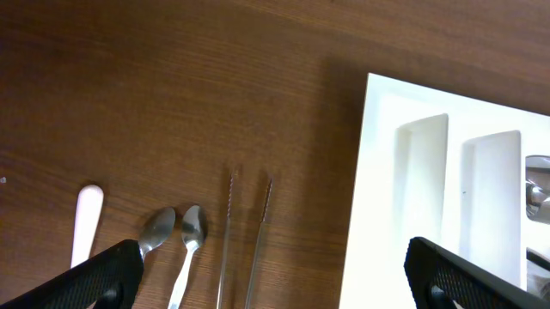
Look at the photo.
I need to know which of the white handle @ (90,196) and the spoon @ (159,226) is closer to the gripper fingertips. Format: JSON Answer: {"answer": "spoon"}
